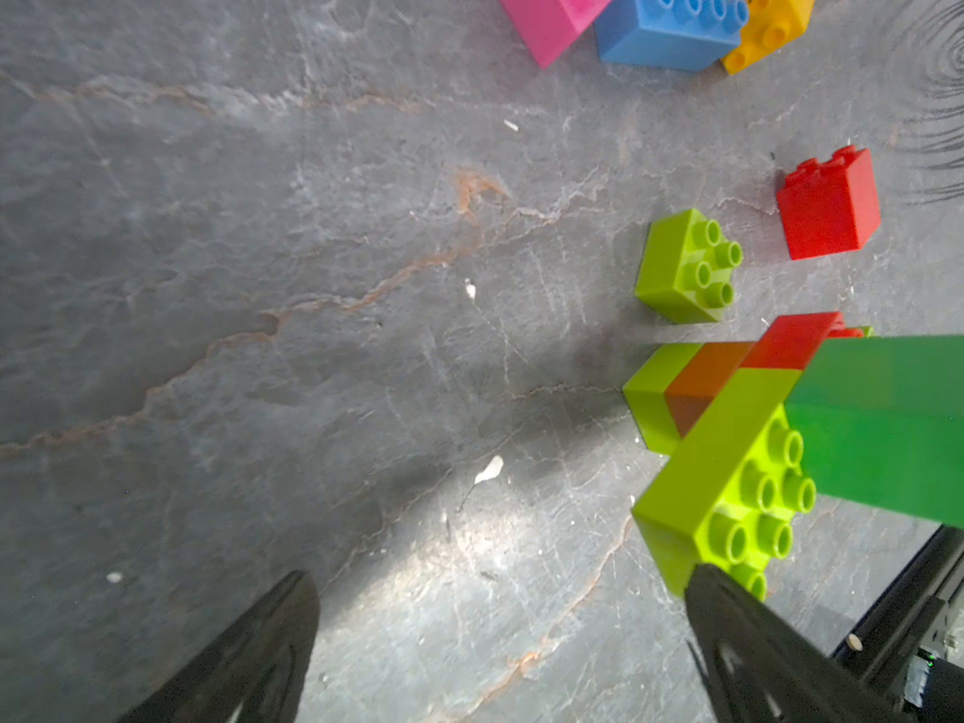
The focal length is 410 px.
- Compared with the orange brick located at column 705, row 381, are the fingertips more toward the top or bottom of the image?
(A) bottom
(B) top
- A
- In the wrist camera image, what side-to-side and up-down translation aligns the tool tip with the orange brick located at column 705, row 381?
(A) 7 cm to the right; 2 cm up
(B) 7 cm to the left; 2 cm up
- A
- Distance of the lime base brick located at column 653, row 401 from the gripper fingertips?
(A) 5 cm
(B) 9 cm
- B
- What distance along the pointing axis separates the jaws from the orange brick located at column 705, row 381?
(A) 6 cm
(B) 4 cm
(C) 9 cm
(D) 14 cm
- A
